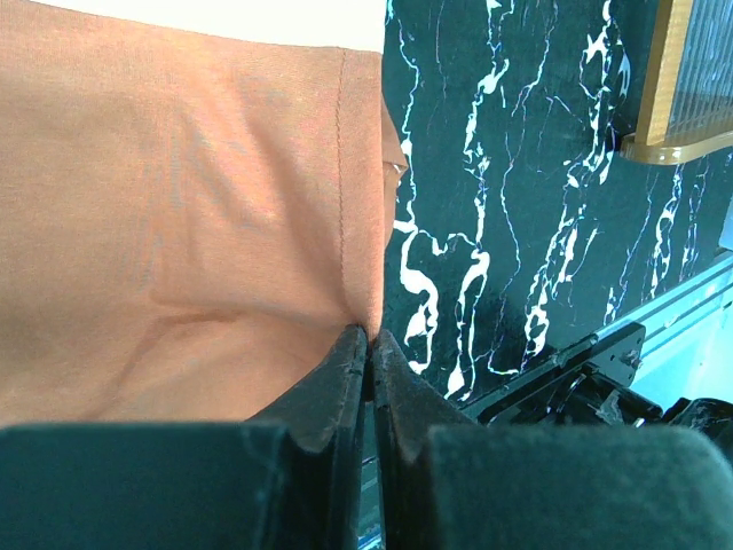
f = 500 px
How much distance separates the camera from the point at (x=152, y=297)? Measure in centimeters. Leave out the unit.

17.6

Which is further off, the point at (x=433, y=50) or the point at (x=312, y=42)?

point at (x=433, y=50)

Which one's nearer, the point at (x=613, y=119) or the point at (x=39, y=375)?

point at (x=39, y=375)

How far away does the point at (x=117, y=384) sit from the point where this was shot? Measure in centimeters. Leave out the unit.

18.0

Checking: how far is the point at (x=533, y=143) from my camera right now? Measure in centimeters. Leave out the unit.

27.3

